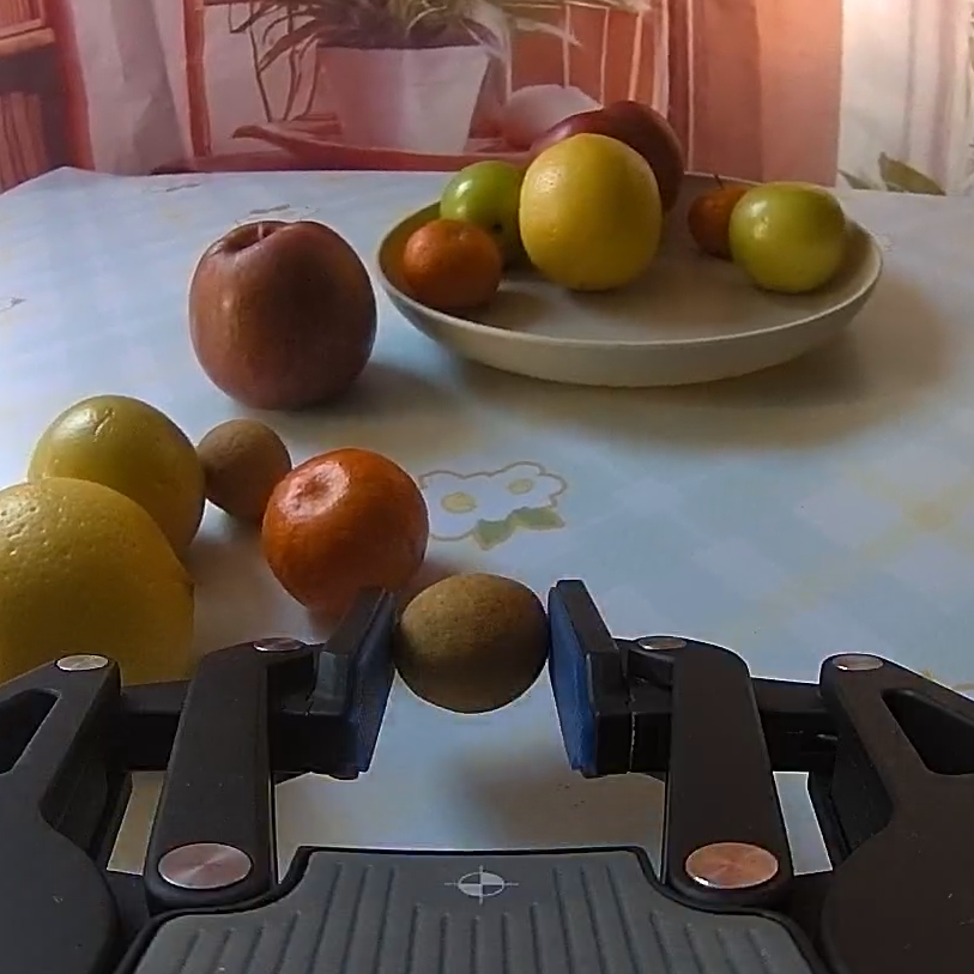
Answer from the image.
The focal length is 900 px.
**With x increasing rightward in the image, would sorting the list [the yellow lemon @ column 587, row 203, the red apple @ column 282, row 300] by descending x leave it unchanged?**
Yes

**Would the red apple sit on the left once the photo is rotated through 180 degrees?**
No

